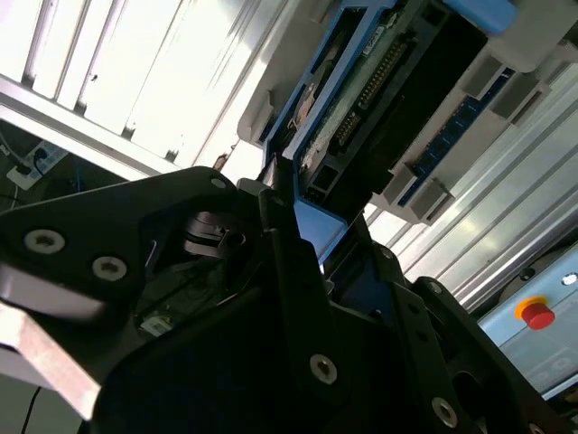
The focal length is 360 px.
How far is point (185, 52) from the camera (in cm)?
27.4
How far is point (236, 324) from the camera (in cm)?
7.6
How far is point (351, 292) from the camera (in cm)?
12.5
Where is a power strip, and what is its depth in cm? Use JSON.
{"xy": [55, 154], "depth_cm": 113.4}
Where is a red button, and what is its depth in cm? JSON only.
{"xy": [538, 316], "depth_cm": 37.4}
